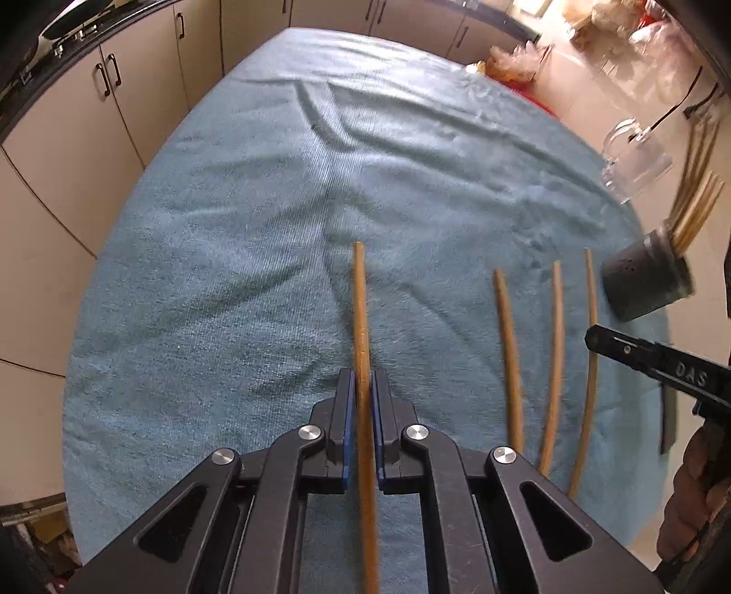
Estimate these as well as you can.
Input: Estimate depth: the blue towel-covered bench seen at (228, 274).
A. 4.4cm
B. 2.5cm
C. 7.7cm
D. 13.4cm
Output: D.
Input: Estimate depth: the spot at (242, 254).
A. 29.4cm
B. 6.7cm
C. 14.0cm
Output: C.
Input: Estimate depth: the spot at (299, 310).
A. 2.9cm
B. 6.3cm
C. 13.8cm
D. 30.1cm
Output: C.
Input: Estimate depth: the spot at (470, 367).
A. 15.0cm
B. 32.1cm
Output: A.
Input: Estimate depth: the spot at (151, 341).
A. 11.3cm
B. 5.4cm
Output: A.
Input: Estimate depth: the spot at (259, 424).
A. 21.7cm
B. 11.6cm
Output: B.
